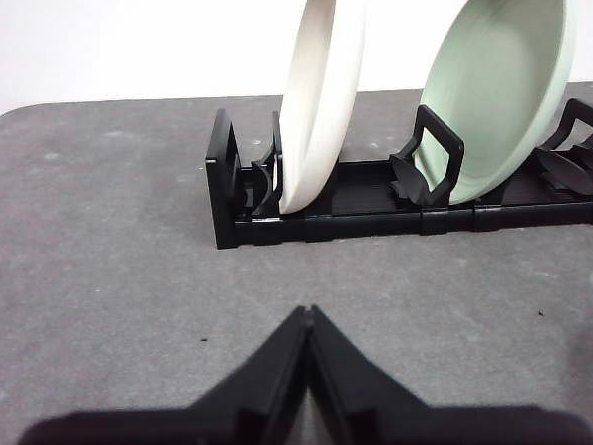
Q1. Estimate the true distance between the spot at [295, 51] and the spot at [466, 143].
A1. 18.1 centimetres.

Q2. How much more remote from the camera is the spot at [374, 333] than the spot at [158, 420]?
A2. 22.7 centimetres.

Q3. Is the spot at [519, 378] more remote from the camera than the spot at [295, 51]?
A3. No.

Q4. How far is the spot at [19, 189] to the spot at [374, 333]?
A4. 38.3 centimetres.

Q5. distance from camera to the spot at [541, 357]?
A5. 26.4 centimetres.

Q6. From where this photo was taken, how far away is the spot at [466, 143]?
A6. 40.1 centimetres.

